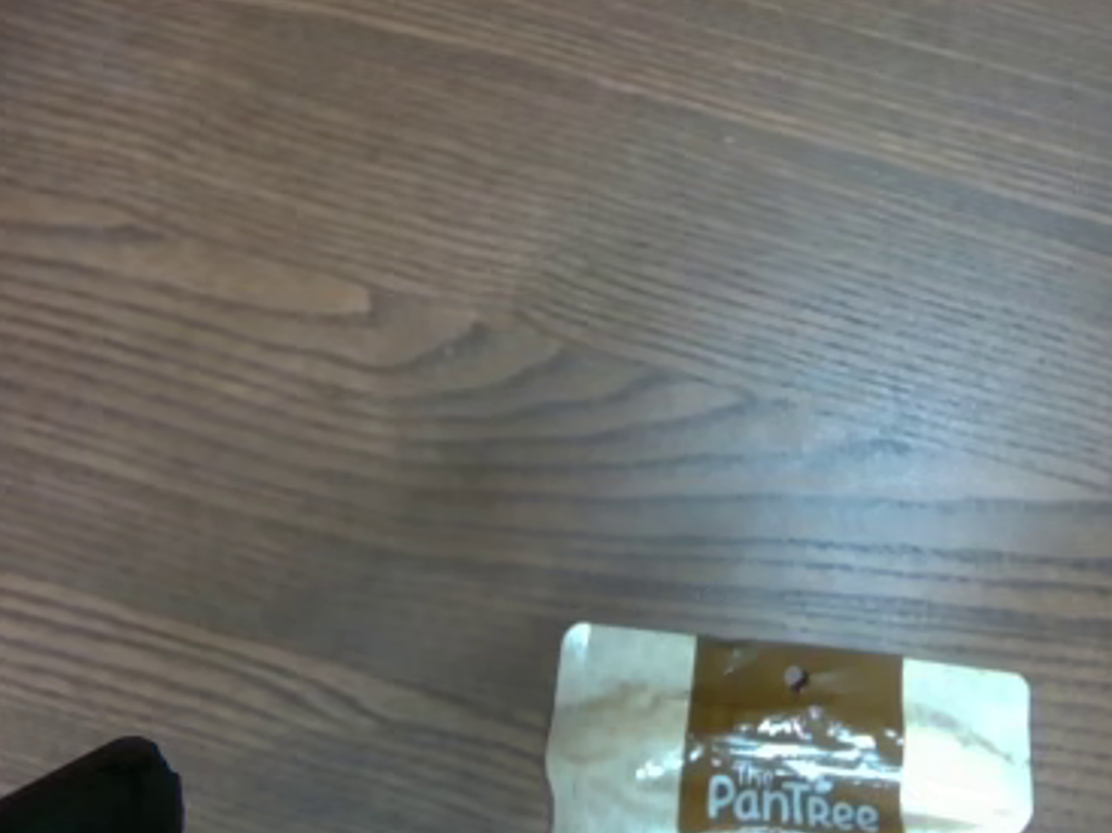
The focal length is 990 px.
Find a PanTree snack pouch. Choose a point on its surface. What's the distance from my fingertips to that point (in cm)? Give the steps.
Where the fingertips would meet: pixel (680, 800), depth ≈ 9.5 cm
PanTree snack pouch: pixel (795, 792), depth ≈ 31.0 cm
Ahead = object depth - fingertip depth = 31.0 - 9.5 = 21.5 cm
Right of the fingertips ≈ 3.4 cm
Down from the fingertips ≈ 7.4 cm
Total distance = √(ahead² + right² + down²) = √(21.5² + 3.4² + 7.4²) = 23.0 cm
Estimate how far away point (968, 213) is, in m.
0.340
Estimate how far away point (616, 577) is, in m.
0.330
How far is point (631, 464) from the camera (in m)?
0.332
